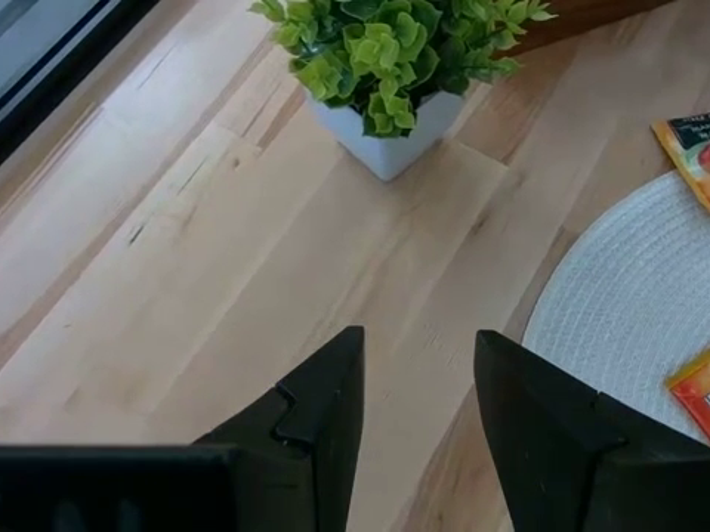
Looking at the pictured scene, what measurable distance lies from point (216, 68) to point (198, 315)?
17.2cm

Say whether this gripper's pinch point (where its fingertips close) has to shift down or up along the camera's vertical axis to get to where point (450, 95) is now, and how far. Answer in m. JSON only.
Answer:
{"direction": "up", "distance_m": 0.107}

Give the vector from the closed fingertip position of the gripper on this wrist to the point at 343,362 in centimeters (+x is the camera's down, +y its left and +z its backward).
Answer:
(-0.3, 1.9, 2.3)

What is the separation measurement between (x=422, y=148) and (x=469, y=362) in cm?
12.5

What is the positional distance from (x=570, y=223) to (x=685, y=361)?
95mm

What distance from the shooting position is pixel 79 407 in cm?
26.6

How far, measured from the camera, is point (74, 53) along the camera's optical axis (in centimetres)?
32.6

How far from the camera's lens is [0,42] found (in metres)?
0.34

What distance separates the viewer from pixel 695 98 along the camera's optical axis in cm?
29.1

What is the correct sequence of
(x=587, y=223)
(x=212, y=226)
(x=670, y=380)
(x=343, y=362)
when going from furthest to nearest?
(x=212, y=226) → (x=587, y=223) → (x=670, y=380) → (x=343, y=362)

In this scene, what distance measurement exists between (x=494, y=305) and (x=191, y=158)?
20.8cm

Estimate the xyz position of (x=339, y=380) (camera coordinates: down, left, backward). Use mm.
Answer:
(19, 2, -78)

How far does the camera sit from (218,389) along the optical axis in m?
0.26

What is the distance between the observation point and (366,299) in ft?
0.88

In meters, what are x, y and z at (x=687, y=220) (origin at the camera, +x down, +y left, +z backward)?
(-0.026, -0.192, -0.263)

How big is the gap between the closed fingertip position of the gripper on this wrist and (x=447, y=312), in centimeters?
15.7

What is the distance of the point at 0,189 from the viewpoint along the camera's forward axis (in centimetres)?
31.6

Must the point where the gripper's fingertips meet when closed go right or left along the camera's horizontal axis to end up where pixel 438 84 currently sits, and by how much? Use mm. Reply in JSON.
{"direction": "right", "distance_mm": 21}

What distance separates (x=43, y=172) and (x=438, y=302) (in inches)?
10.37

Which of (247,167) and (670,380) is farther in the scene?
(247,167)

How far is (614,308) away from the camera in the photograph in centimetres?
25.2

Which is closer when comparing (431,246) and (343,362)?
(343,362)

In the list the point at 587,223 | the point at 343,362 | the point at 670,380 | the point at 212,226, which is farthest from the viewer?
the point at 212,226

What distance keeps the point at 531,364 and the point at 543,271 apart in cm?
19.5

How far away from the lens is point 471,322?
0.848ft

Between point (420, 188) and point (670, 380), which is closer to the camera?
point (670, 380)

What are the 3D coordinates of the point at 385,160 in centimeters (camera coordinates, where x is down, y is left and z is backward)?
(-5.7, -1.7, -26.1)
